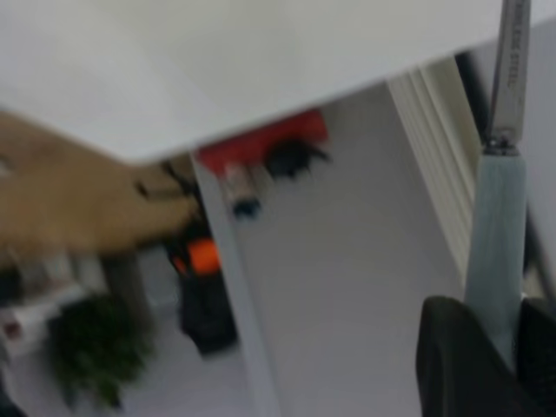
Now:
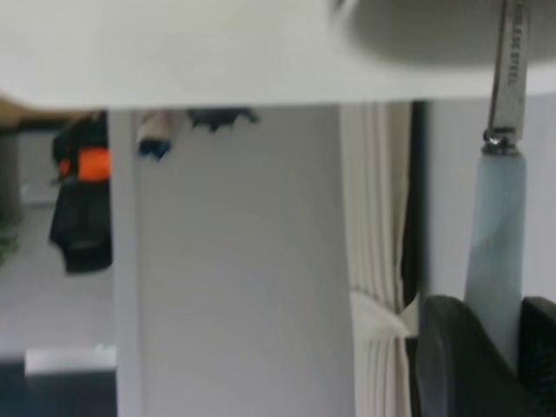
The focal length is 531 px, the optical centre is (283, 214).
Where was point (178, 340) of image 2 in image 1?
[312, 383]
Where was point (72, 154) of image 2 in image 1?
[184, 251]
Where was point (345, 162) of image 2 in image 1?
[420, 164]
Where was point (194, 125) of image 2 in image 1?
[274, 178]
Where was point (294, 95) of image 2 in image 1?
[330, 75]
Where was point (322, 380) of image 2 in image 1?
hidden
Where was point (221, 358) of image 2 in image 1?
[357, 392]
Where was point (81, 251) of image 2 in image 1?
[210, 338]
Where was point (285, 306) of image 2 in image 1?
[406, 325]
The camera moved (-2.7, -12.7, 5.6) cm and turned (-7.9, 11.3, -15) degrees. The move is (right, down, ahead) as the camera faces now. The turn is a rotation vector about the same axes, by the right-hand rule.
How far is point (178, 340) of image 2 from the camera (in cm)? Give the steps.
Match in image 1: (312, 383)
Lens distortion: small
With the camera's turn undone = (312, 383) rotated by (7.9, -11.3, 15) degrees = (174, 296)
Disparity in y = 296 - 340 = -44 px
Pixels from centre = 296 - 214 = 82 px
Depth = (focal length * move down - pixels from centre * move ahead) / disparity = (531 * (-12.7) - 82 * 5.6) / (-44) = (-6743.7 - 459.2) / (-44) = -7202.9 / (-44) = 163.7 cm
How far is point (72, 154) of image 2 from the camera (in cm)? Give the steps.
Match in image 1: (184, 251)
Lens distortion: small
With the camera's turn undone = (184, 251) rotated by (7.9, -11.3, 15) degrees = (74, 135)
Disparity in y = 135 - 154 = -19 px
Pixels from centre = 135 - 214 = -79 px
Depth = (focal length * move down - pixels from centre * move ahead) / disparity = (531 * (-12.7) - (-79) * 5.6) / (-19) = (-6743.7 - (-442.4)) / (-19) = -6301.3 / (-19) = 331.6 cm
